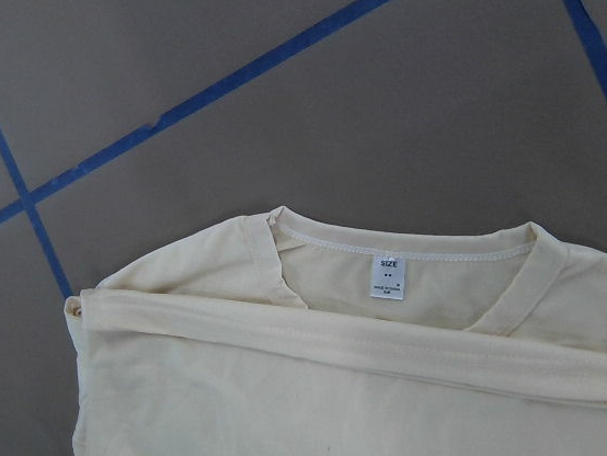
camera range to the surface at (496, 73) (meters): 0.29
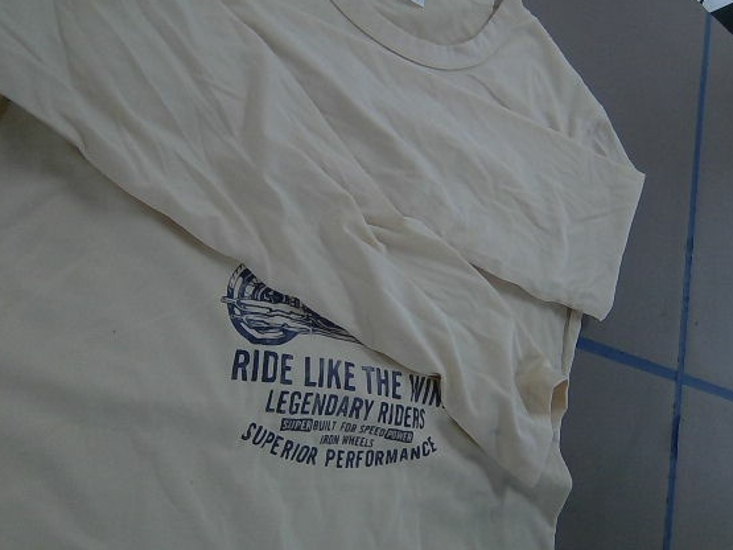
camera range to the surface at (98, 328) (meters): 0.29
